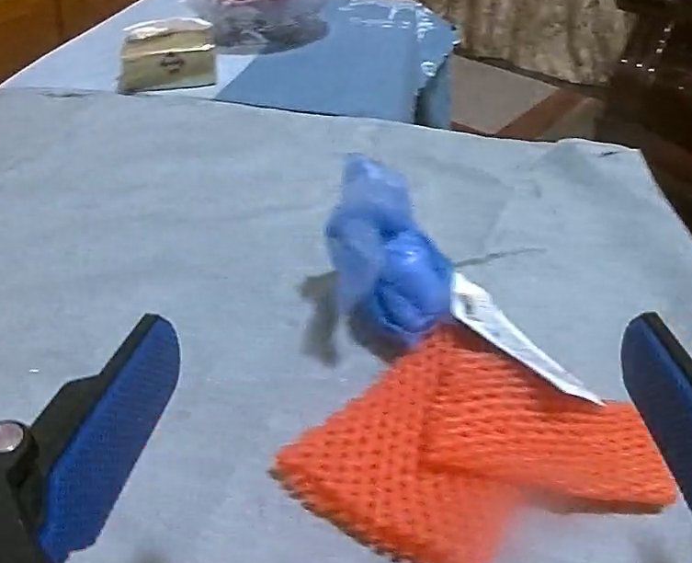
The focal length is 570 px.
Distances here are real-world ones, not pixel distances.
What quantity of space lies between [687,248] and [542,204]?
0.129 m

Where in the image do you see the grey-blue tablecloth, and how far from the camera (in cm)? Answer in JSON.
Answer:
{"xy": [30, 266], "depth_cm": 38.2}

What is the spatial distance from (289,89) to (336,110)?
0.082 metres

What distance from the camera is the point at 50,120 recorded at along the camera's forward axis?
1.837 ft

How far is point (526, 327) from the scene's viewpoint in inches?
13.73

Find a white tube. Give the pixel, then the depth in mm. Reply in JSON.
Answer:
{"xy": [517, 339], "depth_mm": 308}

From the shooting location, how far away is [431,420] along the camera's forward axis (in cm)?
26.6

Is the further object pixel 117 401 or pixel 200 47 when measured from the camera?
pixel 200 47

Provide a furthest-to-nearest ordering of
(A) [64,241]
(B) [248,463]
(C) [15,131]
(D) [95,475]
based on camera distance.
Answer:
(C) [15,131]
(A) [64,241]
(B) [248,463]
(D) [95,475]

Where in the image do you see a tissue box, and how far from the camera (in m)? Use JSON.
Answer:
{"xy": [168, 59], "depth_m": 0.610}

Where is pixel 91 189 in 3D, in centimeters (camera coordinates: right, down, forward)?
(-22.7, -7.3, 46.3)

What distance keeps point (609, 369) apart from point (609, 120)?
3.843 ft

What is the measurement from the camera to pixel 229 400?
0.308m

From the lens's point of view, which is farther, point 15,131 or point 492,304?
point 15,131

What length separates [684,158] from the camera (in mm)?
1171

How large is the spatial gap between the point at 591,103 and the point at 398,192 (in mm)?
1934

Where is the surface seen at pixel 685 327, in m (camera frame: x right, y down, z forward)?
(0.221, 0.039, 0.327)

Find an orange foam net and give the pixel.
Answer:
(471,468)

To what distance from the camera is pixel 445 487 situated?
0.811 feet

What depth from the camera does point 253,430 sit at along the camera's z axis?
294 mm

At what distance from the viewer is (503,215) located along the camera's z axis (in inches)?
17.37

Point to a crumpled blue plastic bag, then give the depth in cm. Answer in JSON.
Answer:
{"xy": [389, 266], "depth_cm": 30.7}
